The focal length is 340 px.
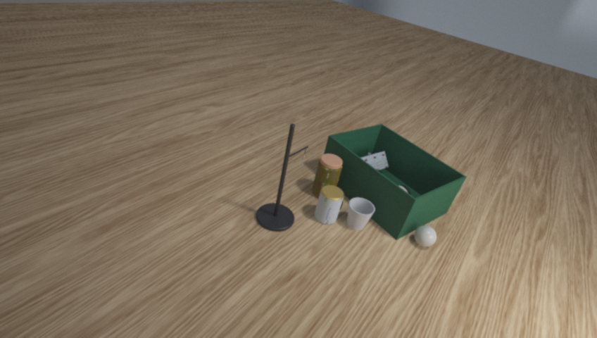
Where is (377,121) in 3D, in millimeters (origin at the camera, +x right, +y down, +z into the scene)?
(433, -260, 1861)

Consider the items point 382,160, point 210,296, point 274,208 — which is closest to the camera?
point 210,296

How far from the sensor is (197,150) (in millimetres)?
1319

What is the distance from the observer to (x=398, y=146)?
136.9cm

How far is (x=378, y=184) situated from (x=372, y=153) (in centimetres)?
40.4

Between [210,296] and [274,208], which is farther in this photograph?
[274,208]

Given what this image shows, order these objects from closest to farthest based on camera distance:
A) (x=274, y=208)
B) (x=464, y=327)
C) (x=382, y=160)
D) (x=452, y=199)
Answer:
(x=464, y=327)
(x=274, y=208)
(x=452, y=199)
(x=382, y=160)

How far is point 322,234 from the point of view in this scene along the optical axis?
1.062m

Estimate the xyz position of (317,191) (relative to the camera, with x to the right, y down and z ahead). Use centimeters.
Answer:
(6.5, 7.8, 119.1)

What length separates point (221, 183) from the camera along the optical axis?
3.867 feet

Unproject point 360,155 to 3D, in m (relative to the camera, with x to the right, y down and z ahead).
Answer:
(0.265, -0.055, 1.447)

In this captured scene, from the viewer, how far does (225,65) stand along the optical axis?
7.060 ft

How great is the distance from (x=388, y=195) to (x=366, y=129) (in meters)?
0.370

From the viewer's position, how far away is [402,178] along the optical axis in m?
1.390

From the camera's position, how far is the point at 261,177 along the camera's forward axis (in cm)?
125.1

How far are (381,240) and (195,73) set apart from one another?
1446 mm

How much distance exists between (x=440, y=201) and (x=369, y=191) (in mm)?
245

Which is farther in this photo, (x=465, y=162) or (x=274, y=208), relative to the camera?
(x=465, y=162)

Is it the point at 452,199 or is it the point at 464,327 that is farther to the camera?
the point at 452,199

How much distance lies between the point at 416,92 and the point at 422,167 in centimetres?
127.3

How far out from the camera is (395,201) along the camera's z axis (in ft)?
3.504

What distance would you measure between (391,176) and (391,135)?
169 mm

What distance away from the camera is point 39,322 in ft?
2.296
